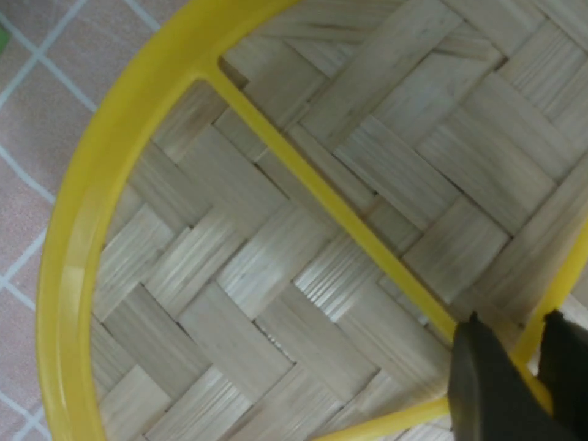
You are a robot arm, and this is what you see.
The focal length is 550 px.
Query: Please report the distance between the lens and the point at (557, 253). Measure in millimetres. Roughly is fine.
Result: 138mm
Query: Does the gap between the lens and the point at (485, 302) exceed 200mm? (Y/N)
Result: N
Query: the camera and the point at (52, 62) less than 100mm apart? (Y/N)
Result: N
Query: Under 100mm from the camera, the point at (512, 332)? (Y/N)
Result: N
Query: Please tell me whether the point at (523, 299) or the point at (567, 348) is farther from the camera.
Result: the point at (523, 299)
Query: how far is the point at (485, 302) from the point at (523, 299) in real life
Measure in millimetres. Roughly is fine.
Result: 9mm
